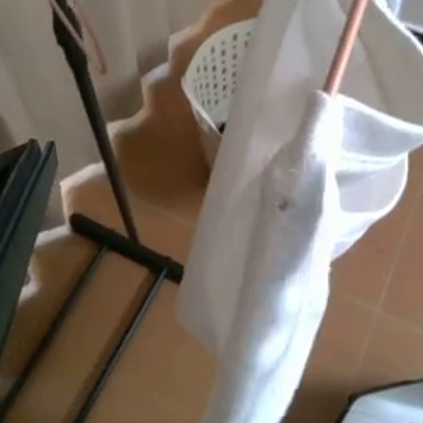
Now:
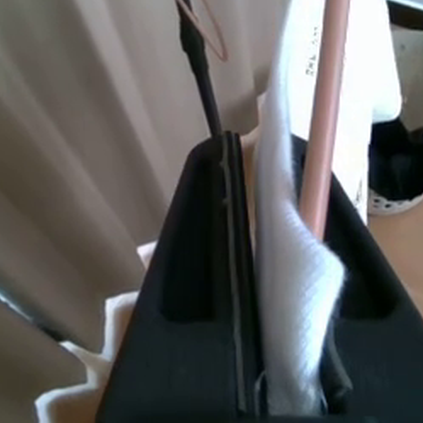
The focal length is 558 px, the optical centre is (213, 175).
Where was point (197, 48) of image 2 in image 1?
[73, 46]
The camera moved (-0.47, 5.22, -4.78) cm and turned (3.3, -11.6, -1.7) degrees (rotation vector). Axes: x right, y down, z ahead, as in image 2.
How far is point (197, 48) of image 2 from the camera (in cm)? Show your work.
In image 1: (73, 46)
Lens distortion: small
Corrected for the turn = (73, 46) rotated by (-3.3, 11.6, 1.7) degrees = (193, 80)
Parallax in y = 80 - 48 = 32 px
Pixels from centre = 80 - 175 = -95 px
Depth = (focal length * move down - pixels from centre * move ahead) / parallax = (558 * 5.22 - (-95) * (-4.78)) / 32 = (2912.76 - 454.1) / 32 = 2458.66 / 32 = 76.8 cm
